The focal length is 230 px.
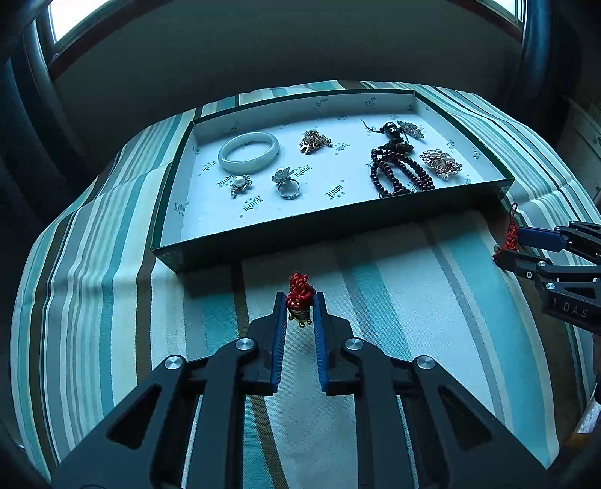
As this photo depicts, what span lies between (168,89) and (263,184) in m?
0.62

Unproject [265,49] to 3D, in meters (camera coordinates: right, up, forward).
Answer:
(-0.097, 0.543, 0.470)

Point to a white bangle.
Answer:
[249,152]

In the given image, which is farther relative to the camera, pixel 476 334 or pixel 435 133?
pixel 435 133

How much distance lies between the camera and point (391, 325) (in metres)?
0.13

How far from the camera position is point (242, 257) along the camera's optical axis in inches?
6.47

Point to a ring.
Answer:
(288, 186)

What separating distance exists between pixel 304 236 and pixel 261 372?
0.10 metres

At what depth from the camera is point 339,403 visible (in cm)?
10.8

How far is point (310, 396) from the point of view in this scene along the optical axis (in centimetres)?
11.2

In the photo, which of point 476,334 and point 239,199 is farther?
point 239,199

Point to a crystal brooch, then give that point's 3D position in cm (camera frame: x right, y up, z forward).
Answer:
[440,164], at (14.5, 8.3, 19.8)

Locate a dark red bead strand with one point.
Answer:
[398, 177]

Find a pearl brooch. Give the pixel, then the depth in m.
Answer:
(240, 184), 0.204 m

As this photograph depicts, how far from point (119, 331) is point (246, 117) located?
0.28m

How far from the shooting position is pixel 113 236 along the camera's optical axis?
197 millimetres

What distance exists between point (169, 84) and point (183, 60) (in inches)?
3.38

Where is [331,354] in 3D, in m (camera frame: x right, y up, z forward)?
(0.011, -0.037, 0.072)

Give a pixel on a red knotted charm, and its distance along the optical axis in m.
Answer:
(299,292), 0.114 m

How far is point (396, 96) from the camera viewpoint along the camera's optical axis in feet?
0.88

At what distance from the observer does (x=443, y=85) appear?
22.33 inches

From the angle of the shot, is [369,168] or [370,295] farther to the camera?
[369,168]

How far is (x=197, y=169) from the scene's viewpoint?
23.6 centimetres
